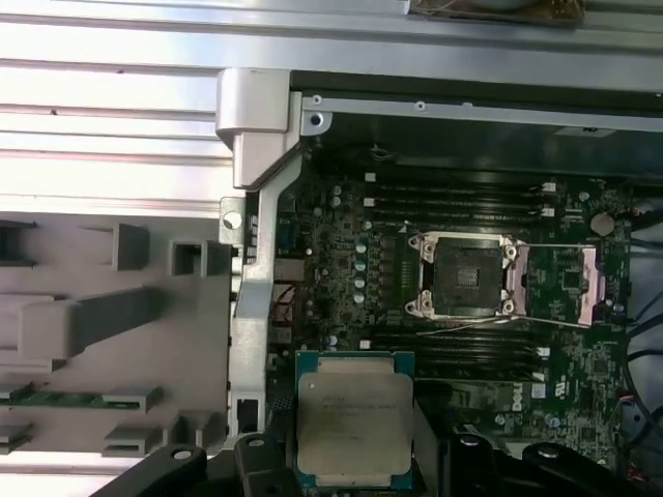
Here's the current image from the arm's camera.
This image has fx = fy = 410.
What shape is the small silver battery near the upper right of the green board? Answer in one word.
Round
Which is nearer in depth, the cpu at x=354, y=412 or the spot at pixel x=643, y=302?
cpu at x=354, y=412
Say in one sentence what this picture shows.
A black gripper holds a computer processor over an open computer case with a green motherboard inside.
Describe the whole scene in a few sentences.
An open metal computer case is seen from above, with a green motherboard, a processor socket and memory slots on the right and a grey panel on the left. At the bottom, black gripper fingers hold a processor with a silver metal top. Dark cables run along the right side of the case.
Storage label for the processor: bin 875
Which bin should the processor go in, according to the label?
Bin 875
